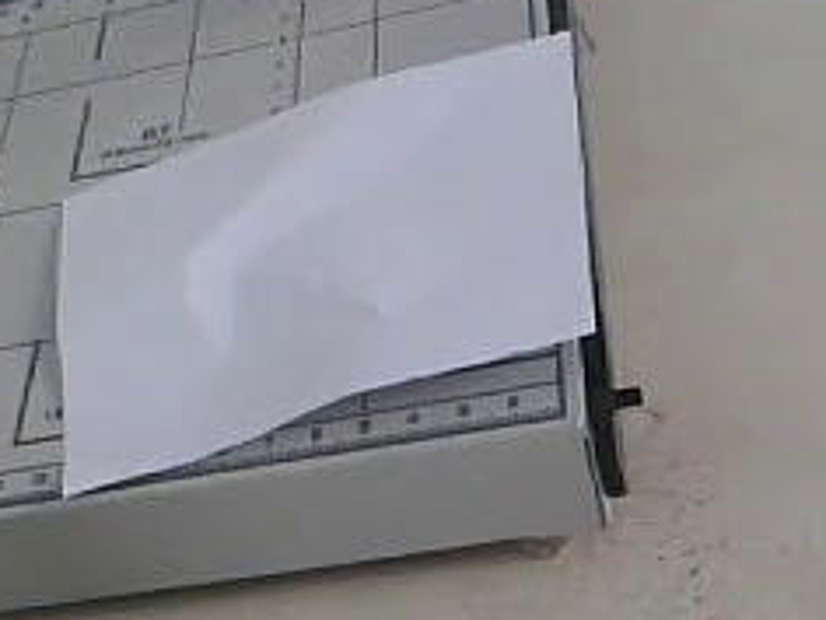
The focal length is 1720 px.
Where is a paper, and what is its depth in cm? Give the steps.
Location: (386, 232)
Edges: (61, 342), (584, 172)
Size in the image = sqrt((584 - 61)^2 + (342 - 172)^2) = 550 px
Physical size ≈ 12.1 cm
Depth = focal length * physical size / size in the image = 1720 * 12.1 / 550 = 37.8 cm
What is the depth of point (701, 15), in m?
0.470
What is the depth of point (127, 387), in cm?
37.0
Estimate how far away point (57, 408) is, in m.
0.375
